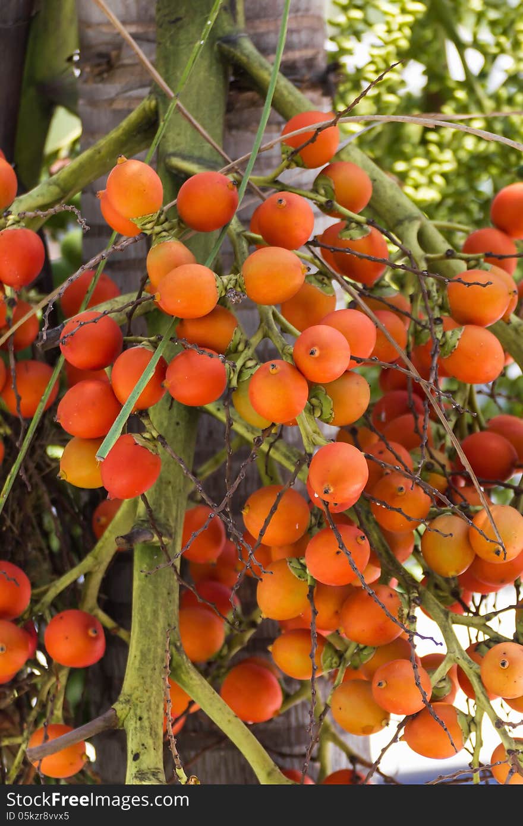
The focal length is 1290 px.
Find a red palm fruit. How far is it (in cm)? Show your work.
Pixel: (204, 534)
Edge pixels: (199, 505), (205, 562)
Span in pixels = √((205 − 199)² + (562 − 505)²) = 57 px
Physical span ≈ 2.8 cm
Distance = focal length × physical span / span in pixels = 1290 × 2.8 / 57 = 63.4 cm
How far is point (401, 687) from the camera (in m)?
0.524
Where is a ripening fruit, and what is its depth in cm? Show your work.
Pixel: (281, 518)
Edge pixels: (245, 505), (307, 526)
Span in pixels = √((307 − 245)² + (526 − 505)²) = 65 px
Physical span ≈ 2.8 cm
Distance = focal length × physical span / span in pixels = 1290 × 2.8 / 65 = 55.6 cm
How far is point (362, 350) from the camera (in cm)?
52.7
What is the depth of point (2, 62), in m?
0.729
